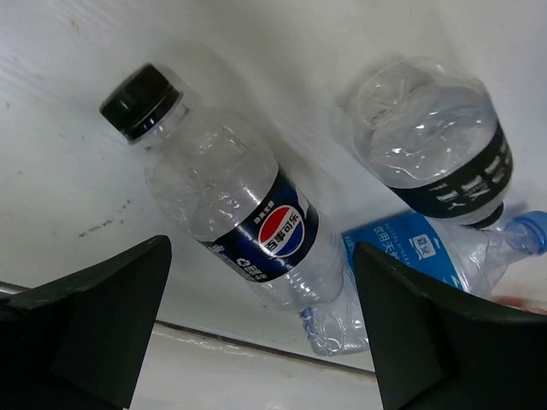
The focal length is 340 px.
If this image were split down the middle into two tiles, which tile would hold the black cap seen at (145,97), left or right? Left
With x increasing rightward, is the step dx from the image centre to the black cap seen at (145,97) positive? No
